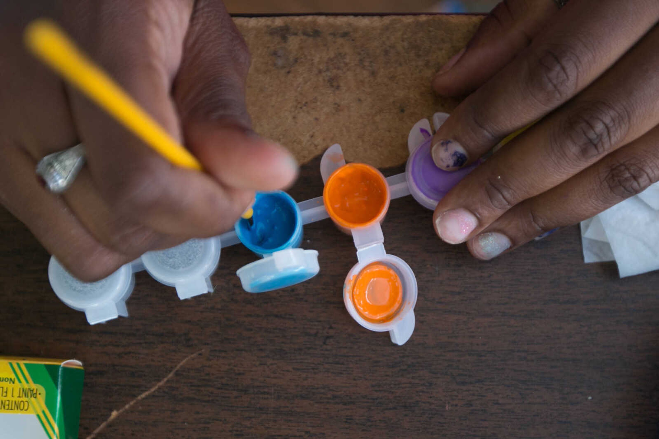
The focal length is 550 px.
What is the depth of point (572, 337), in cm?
19.6
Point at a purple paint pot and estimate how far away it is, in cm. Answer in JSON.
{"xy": [431, 177], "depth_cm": 19.9}
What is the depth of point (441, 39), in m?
0.211
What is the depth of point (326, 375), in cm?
19.4
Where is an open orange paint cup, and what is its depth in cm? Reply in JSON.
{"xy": [374, 266], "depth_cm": 19.9}
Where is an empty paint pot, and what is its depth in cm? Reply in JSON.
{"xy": [95, 293], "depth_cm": 19.6}
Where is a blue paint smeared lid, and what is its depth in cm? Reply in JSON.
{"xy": [279, 270], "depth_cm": 18.2}
